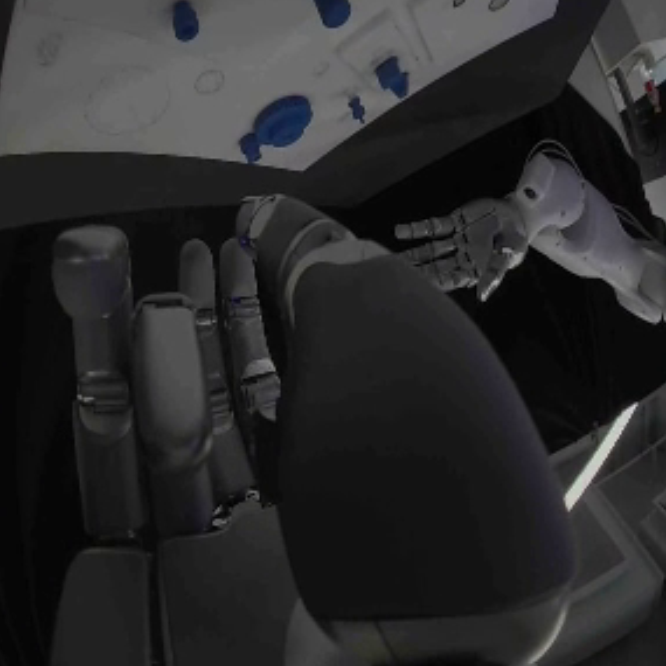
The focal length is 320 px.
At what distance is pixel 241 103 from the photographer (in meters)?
0.233

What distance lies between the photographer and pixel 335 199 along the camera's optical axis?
70.6 centimetres

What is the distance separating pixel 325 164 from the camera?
1.554 feet

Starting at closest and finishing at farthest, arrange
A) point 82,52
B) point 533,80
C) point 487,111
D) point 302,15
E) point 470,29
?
point 82,52
point 302,15
point 470,29
point 533,80
point 487,111

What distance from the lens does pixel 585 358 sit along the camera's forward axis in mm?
1040

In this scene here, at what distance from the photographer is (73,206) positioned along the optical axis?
233 millimetres

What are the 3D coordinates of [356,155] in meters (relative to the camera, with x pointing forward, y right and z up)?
(0.488, 0.041, 0.236)

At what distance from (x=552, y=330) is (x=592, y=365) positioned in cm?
23.7

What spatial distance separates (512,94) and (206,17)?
1.867ft

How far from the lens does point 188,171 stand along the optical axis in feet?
0.986

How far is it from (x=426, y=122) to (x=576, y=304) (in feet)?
3.312

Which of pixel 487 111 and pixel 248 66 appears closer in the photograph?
pixel 248 66

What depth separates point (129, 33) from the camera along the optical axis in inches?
4.27

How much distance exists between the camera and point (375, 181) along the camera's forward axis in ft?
2.280

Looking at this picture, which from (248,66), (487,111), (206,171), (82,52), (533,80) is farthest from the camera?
(487,111)

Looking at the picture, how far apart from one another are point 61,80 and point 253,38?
121 mm

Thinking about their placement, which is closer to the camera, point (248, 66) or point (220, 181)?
point (248, 66)

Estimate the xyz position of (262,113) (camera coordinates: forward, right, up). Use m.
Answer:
(0.259, -0.064, 0.164)

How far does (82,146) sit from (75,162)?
28 mm

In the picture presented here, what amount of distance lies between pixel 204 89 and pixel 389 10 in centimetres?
15.1

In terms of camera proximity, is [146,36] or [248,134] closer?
[146,36]

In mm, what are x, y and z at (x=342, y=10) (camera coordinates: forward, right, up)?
(121, 6, 126)

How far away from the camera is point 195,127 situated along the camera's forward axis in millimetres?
232
